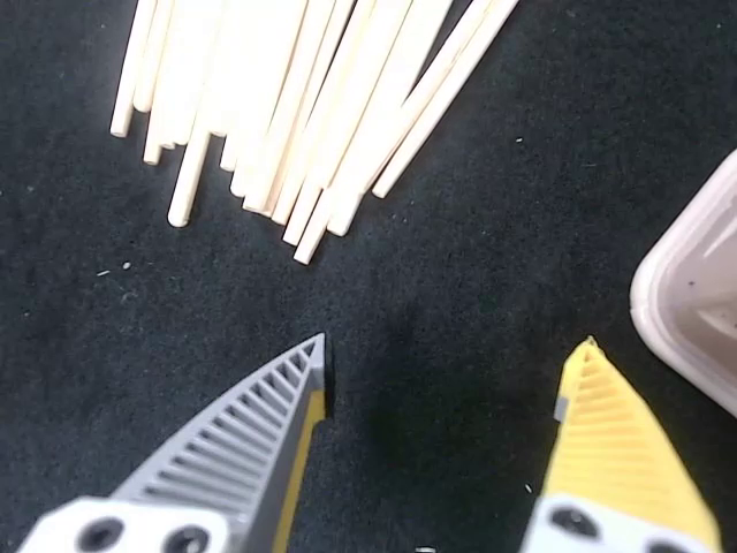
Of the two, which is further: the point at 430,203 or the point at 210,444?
the point at 430,203

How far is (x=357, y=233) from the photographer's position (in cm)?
18.4

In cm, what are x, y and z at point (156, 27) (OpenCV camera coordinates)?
(-8.4, -9.8, 20.6)

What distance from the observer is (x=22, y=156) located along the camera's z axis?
21.1 centimetres

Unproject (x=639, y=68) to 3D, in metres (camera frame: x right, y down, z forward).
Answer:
(0.090, -0.068, 0.173)

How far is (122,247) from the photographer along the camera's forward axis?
200 mm

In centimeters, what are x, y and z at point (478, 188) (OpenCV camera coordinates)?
(3.8, -2.9, 17.7)

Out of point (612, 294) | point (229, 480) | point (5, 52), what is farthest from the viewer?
point (5, 52)

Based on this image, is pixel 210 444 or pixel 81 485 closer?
pixel 210 444

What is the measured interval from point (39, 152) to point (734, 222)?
0.816ft

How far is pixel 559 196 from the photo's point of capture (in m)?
0.172

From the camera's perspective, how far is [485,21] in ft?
0.598

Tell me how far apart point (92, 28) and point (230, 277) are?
0.423ft

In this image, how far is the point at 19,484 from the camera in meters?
0.196

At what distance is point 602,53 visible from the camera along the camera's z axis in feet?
0.578

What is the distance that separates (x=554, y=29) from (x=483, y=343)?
0.363 ft

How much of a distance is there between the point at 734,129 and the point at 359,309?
0.133 meters

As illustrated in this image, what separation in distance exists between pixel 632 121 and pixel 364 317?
110mm

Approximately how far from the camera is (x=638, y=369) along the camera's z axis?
0.160 m

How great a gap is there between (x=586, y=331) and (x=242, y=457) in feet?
0.378

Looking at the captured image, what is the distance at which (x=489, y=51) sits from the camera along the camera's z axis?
0.602 feet

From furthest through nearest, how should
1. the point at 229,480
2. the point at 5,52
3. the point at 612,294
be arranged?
the point at 5,52
the point at 612,294
the point at 229,480
